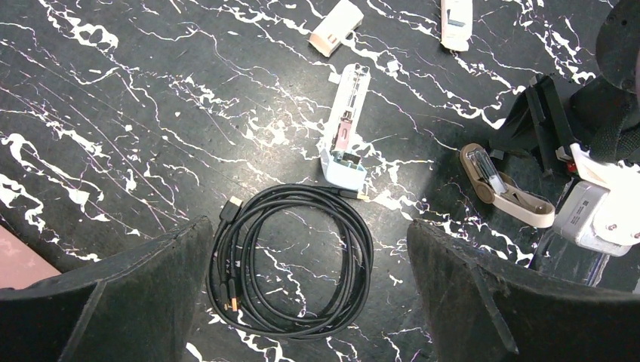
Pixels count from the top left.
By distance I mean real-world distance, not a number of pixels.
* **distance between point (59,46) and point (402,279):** 41.9 centimeters
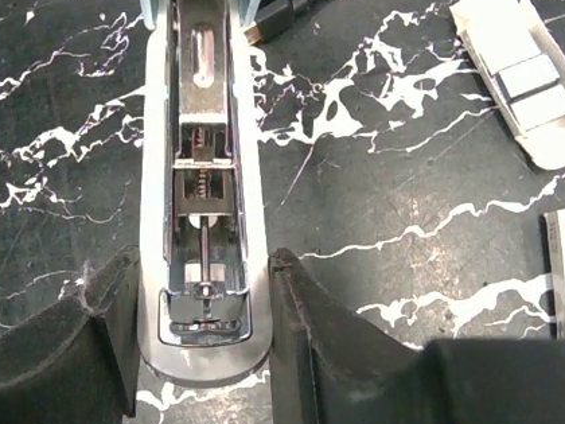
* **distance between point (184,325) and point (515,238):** 18.0 centimeters
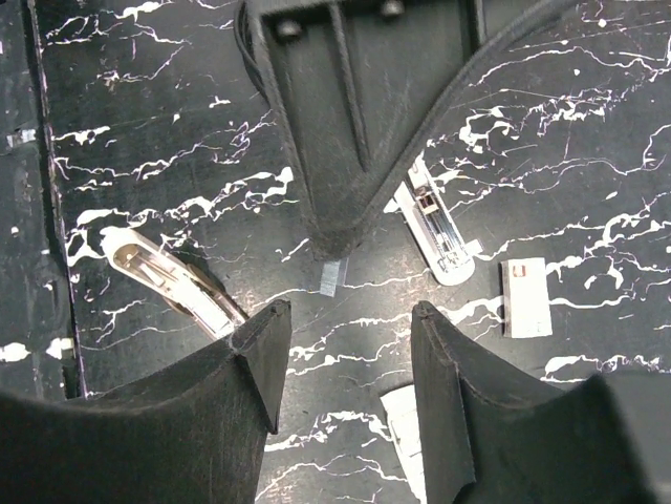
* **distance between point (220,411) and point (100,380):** 30.4 centimeters
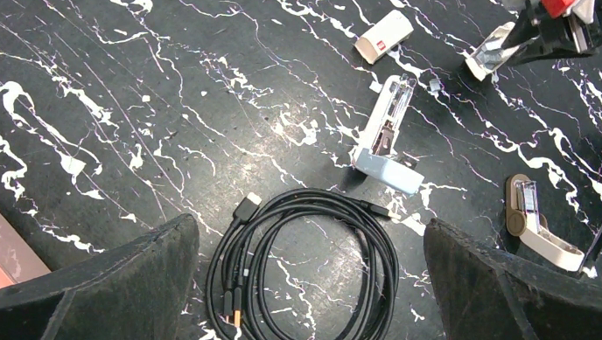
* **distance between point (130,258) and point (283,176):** 24.9 centimeters
